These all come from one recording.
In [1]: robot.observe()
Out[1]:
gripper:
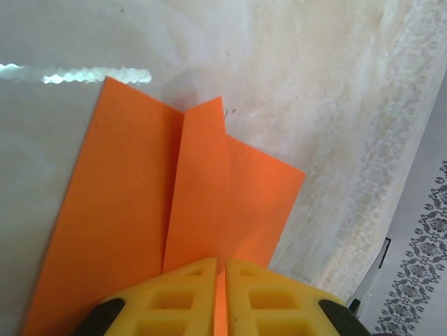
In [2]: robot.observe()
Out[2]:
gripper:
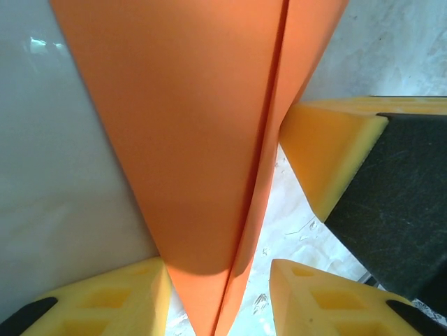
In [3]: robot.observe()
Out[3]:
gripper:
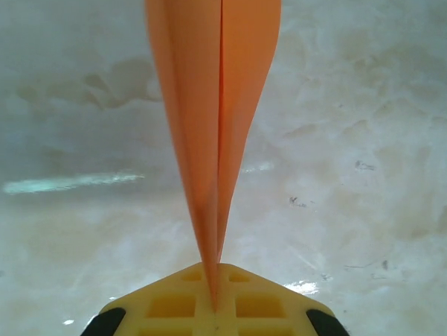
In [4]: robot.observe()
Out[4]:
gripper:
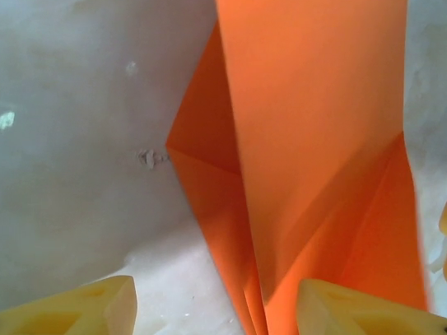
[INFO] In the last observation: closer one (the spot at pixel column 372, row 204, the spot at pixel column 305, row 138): the spot at pixel column 305, row 138
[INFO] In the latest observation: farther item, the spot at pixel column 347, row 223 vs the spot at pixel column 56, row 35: the spot at pixel column 347, row 223
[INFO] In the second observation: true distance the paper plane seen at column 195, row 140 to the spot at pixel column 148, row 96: 0.8 inches
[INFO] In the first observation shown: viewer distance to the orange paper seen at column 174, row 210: 2.9 inches
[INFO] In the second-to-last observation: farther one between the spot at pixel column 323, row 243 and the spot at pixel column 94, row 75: the spot at pixel column 323, row 243
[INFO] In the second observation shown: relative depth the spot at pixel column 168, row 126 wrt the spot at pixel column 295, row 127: -0.8 inches
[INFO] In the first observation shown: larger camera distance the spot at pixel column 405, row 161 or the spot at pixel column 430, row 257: the spot at pixel column 430, row 257
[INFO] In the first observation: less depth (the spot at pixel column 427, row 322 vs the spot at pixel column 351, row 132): the spot at pixel column 351, row 132
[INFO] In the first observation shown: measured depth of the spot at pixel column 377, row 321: 27.1 inches
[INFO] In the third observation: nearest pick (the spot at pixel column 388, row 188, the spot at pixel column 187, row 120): the spot at pixel column 187, row 120
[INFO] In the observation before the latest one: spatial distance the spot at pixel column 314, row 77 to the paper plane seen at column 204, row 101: 2.9 inches
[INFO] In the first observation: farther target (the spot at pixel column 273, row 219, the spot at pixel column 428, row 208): the spot at pixel column 428, row 208
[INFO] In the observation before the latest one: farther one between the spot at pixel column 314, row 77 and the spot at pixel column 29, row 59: the spot at pixel column 314, row 77
